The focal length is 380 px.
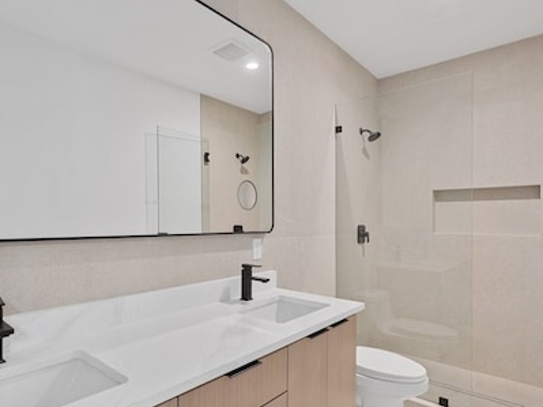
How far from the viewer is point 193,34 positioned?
1670 millimetres

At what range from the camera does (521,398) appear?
8.74 ft

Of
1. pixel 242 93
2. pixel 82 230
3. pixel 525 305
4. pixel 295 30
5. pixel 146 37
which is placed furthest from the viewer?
pixel 525 305

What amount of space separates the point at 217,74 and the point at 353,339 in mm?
1404

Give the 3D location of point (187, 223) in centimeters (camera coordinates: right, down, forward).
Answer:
(-38, 9, 160)

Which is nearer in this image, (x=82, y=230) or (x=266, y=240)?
(x=82, y=230)

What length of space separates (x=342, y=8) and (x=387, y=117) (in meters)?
0.90

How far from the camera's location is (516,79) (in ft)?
9.81

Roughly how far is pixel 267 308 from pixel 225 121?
0.94 meters

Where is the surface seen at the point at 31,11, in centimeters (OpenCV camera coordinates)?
(-76, -60, 113)

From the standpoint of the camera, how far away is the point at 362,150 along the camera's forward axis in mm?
3006

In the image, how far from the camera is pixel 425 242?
269 centimetres

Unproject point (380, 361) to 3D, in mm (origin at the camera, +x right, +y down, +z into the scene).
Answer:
(619, 924, 2222)

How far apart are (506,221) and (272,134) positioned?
1993 millimetres

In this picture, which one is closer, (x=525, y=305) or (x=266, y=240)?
(x=266, y=240)

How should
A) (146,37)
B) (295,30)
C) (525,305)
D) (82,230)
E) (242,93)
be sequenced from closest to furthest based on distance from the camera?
(82,230), (146,37), (242,93), (295,30), (525,305)

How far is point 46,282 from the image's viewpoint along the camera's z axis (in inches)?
44.2

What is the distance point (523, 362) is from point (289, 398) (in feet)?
7.73

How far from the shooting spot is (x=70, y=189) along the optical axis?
3.91ft

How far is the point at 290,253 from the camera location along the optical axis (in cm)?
227

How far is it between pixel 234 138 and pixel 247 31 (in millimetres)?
549

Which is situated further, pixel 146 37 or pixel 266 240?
pixel 266 240

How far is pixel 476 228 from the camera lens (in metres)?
3.07
